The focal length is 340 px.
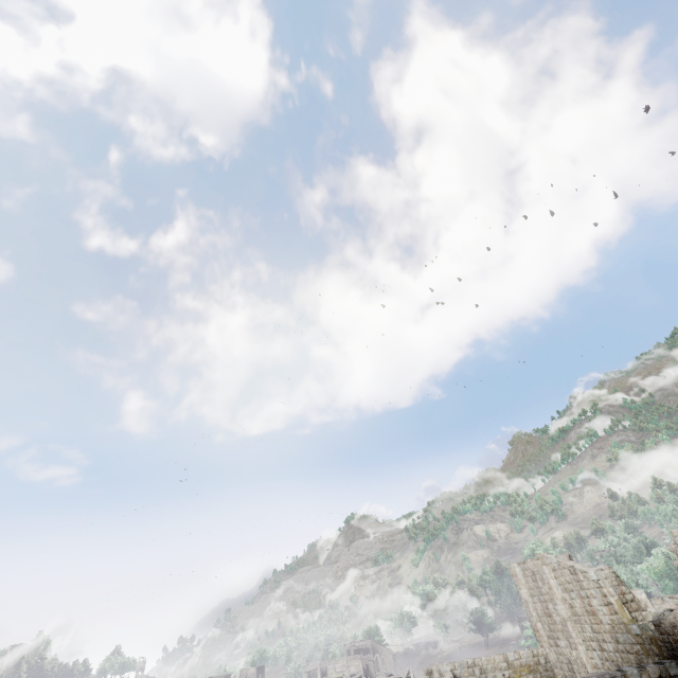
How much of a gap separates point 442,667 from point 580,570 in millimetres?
13043

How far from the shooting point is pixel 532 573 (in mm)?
30109

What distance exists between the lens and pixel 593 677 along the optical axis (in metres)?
17.2

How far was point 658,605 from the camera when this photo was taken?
30844 millimetres

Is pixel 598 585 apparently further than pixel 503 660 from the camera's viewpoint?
No

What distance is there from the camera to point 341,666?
57.4 meters

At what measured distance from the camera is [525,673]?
2752cm

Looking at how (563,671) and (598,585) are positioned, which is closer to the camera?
(598,585)

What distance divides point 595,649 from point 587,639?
0.71 metres

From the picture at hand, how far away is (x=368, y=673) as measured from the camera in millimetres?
57750

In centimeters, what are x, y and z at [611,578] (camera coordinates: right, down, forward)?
(1896, 1668, 2356)

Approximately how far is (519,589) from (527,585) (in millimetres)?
1065

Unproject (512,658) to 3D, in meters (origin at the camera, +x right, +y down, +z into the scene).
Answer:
(14.31, 26.38, 28.00)

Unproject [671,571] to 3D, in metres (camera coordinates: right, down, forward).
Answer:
(52.51, 36.76, 53.59)

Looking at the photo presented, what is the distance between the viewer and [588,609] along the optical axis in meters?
24.3

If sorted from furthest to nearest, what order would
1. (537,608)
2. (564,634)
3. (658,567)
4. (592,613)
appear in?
(658,567) > (537,608) > (564,634) > (592,613)

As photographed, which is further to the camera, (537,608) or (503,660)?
(537,608)

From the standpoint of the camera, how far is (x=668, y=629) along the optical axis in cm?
1852

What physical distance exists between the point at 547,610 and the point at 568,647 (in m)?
2.45

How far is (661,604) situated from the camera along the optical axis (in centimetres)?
3078

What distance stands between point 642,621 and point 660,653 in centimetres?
318

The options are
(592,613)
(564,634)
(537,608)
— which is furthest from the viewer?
(537,608)

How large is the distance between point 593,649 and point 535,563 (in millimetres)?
6187
